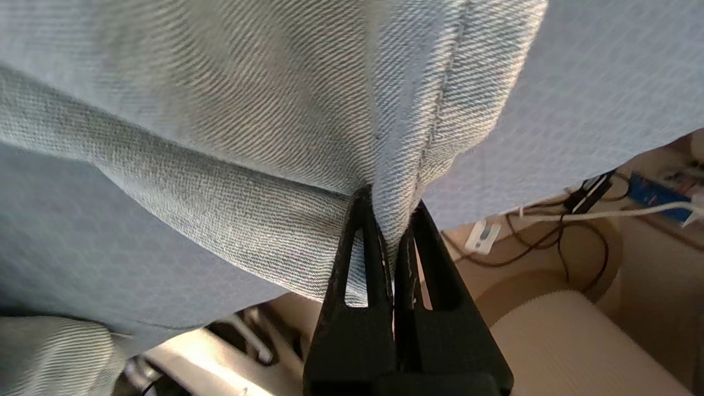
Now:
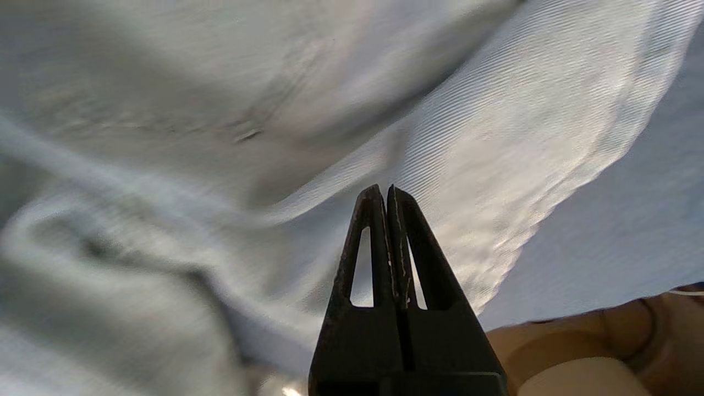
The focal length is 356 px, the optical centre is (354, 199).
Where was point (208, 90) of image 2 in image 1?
out of view
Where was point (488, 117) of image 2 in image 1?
out of view
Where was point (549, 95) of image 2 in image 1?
out of view
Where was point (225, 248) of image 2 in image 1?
out of view
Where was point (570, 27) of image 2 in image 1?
out of view
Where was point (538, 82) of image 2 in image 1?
out of view
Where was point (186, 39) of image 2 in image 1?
out of view
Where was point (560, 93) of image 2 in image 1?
out of view
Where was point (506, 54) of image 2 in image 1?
out of view
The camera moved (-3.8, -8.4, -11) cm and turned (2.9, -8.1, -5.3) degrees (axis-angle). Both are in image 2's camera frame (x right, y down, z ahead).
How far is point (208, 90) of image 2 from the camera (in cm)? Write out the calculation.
In image 1: out of view, so can't triangulate
Depth by eye ≈ 15.0 cm
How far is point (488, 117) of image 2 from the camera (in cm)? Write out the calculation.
In image 1: out of view, so can't triangulate
Depth by eye ≈ 14.7 cm
